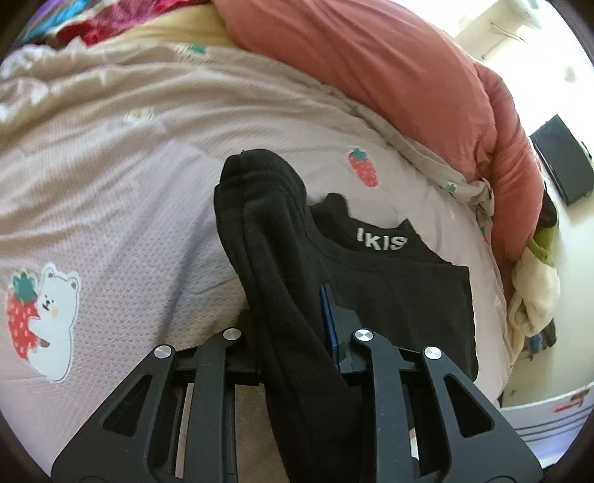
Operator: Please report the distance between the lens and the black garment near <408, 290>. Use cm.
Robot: 24.2 cm from the camera.
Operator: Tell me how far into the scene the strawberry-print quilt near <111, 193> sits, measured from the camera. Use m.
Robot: That's 0.143 m.
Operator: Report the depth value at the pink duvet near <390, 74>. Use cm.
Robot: That's 29.0 cm.
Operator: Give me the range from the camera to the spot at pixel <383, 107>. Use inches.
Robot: About 13.7 in from the camera.
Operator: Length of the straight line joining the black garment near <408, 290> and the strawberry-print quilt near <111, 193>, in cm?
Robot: roughly 32.0 cm
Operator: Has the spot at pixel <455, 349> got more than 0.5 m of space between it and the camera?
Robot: no
